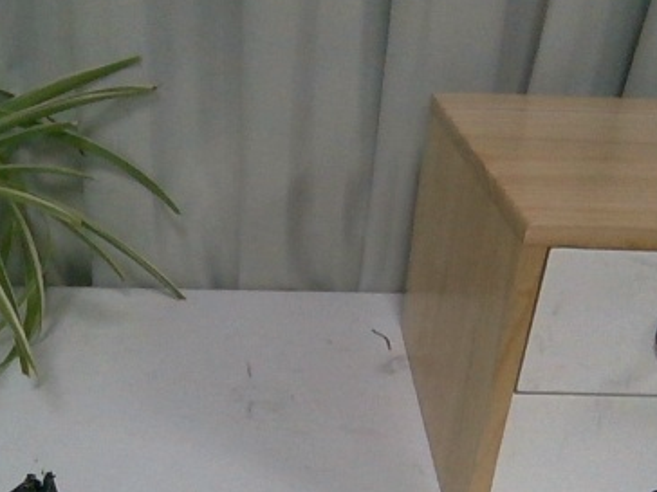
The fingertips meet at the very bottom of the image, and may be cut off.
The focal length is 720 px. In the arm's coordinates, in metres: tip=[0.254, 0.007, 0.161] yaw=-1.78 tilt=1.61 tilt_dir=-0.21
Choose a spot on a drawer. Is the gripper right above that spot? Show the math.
Drawer: at (609, 319)
Spot straight below the gripper: below the picture
Gap right in the picture ≈ 0.154 m
Gap up in the picture ≈ 0.226 m
Picture right, in the arm's axes = (cos(yaw), sin(yaw)) = (cos(-1.78), sin(-1.78)) = (-0.208, -0.978)
Picture up, in the arm's axes = (-sin(yaw), cos(yaw)) = (0.978, -0.208)
Move = gap right × picture right + gap up × picture up = 0.154 × (-0.208, -0.978) + 0.226 × (0.978, -0.208) = (0.189, -0.198) m
New position = tip + move = (0.254, 0.007) + (0.189, -0.198) = (0.443, -0.191) m
Distance to move = √(0.189² + (-0.198)²) = 0.274 m
Lined up (within 0.02 m)? 0.274 ≥ 0.02, so no
